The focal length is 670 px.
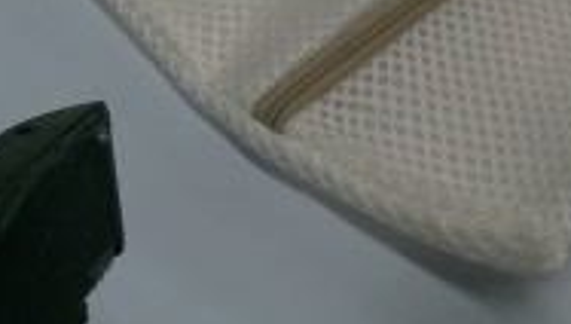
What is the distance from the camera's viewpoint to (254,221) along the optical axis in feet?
0.541

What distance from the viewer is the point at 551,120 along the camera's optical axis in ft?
0.508

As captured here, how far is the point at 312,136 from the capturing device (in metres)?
0.162

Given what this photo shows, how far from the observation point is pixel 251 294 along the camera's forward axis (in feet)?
0.518

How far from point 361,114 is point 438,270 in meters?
0.041

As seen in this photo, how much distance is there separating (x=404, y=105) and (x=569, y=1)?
0.183 feet

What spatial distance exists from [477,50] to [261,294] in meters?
0.080

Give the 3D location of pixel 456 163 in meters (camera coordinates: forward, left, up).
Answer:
(0.154, -0.041, 0.000)

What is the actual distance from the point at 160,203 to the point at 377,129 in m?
0.056

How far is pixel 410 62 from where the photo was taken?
0.165 metres

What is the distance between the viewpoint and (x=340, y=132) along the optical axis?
16.1 cm

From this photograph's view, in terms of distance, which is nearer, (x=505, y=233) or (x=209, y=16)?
(x=505, y=233)

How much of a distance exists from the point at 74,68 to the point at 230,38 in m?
0.044

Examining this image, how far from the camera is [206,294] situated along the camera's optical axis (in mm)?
160

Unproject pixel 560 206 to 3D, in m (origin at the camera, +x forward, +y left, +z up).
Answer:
(0.146, -0.063, -0.010)

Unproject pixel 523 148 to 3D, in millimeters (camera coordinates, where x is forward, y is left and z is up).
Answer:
(153, -57, 3)

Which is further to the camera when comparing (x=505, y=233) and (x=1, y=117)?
(x=1, y=117)

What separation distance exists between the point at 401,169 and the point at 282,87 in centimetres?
3.6

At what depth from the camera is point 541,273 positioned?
5.87 inches

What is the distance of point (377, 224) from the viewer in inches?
6.26
